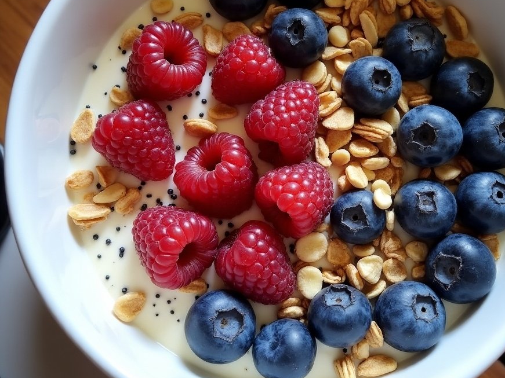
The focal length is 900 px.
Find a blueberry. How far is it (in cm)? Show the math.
Pixel: (220, 326)
Opposite edges: (206, 360), (234, 292)
Span in pixels = √((234 − 206)² + (360 − 292)²) = 74 px
True span ≈ 1.8 cm
Depth = focal length × true span ÷ span in pixels = 900 × 1.8 ÷ 74 = 21.9 cm
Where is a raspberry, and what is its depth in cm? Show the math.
Pixel: (255, 263)
Opposite edges: (232, 232), (283, 300)
Span in pixels = √((283 − 232)² + (300 − 232)²) = 85 px
True span ≈ 2.0 cm
Depth = focal length × true span ÷ span in pixels = 900 × 2.0 ÷ 85 = 21.2 cm
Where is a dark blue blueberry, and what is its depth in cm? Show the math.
Pixel: (410, 316)
Opposite edges: (387, 288), (434, 345)
Span in pixels = √((434 − 387)² + (345 − 288)²) = 74 px
True span ≈ 1.8 cm
Depth = focal length × true span ÷ span in pixels = 900 × 1.8 ÷ 74 = 21.9 cm
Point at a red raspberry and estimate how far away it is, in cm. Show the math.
Pixel: (174, 244)
Opposite edges: (134, 219), (209, 266)
Span in pixels = √((209 − 134)² + (266 − 219)²) = 89 px
True span ≈ 2.1 cm
Depth = focal length × true span ÷ span in pixels = 900 × 2.1 ÷ 89 = 21.2 cm
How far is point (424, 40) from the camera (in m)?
0.23
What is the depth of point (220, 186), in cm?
21.3
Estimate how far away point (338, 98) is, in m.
0.23
